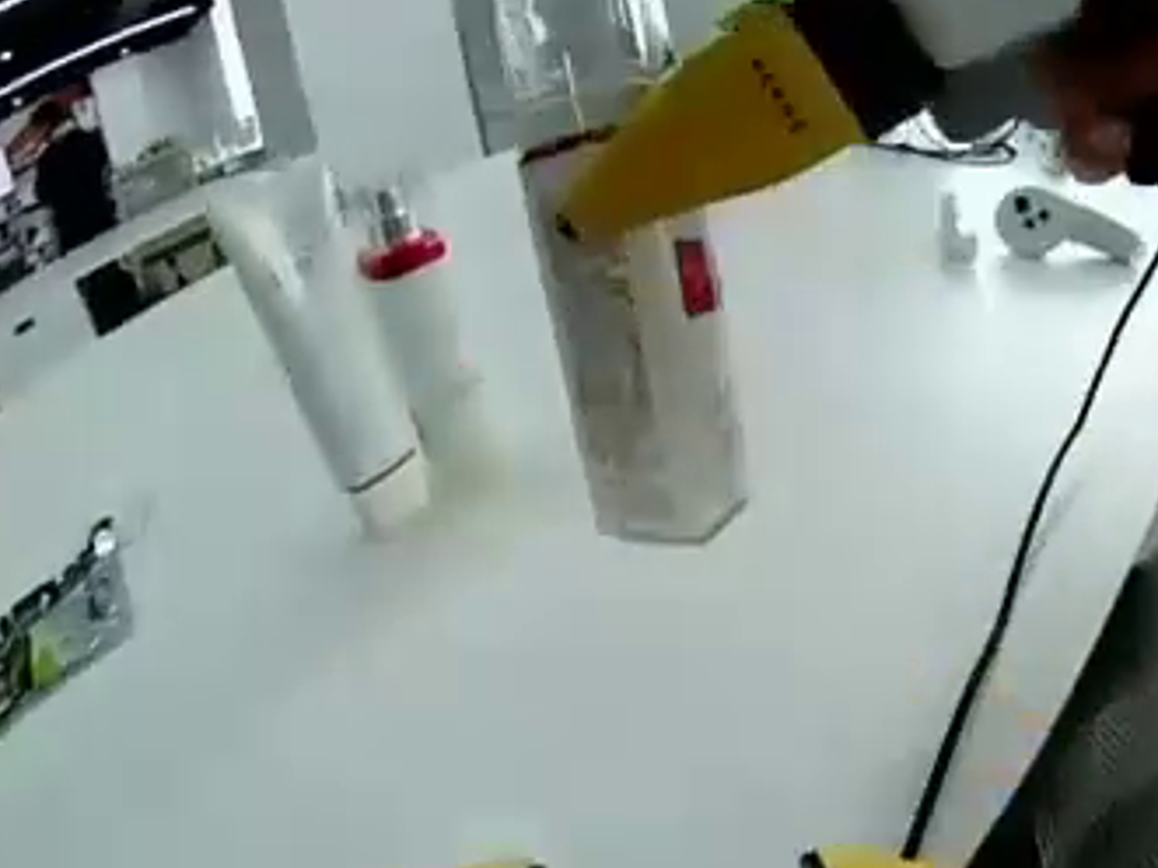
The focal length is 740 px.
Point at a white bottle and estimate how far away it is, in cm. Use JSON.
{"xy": [638, 320], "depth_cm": 12.7}
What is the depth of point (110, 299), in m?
2.92
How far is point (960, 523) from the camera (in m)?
0.30
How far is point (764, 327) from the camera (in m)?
0.47
